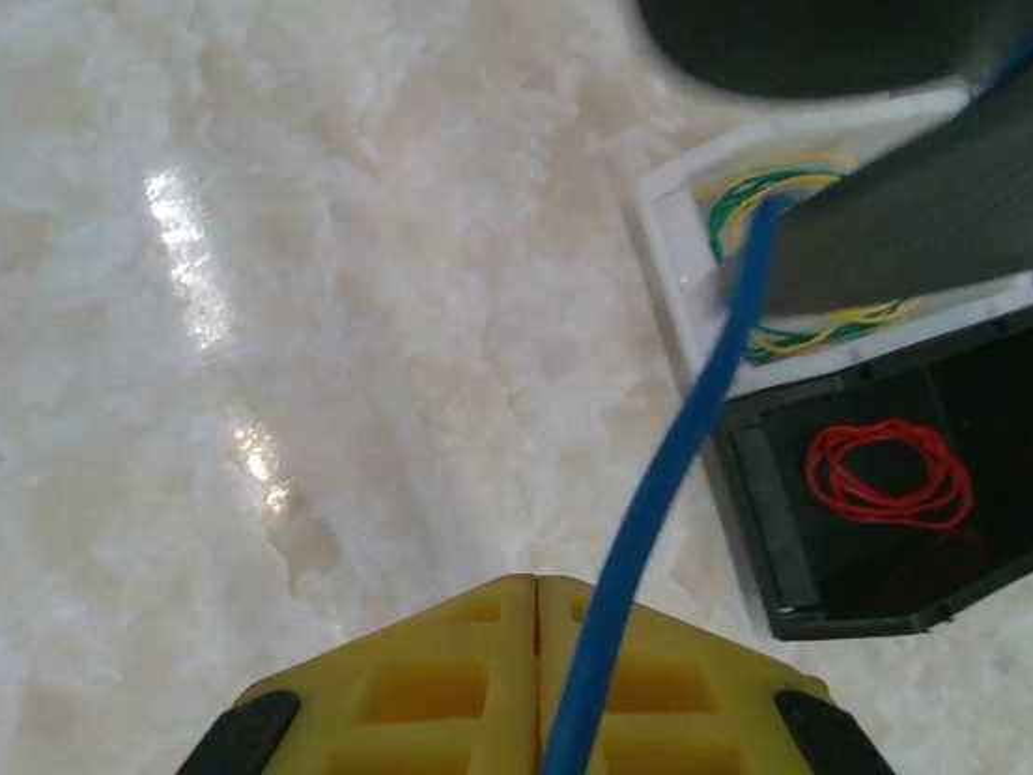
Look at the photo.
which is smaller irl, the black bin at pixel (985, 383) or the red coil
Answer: the red coil
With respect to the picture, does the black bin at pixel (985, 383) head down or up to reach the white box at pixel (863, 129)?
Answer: up
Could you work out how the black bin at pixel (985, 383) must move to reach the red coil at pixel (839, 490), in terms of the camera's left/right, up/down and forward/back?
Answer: 8.9 cm left; 5.6 cm down; 1.5 cm back
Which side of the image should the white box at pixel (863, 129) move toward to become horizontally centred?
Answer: left
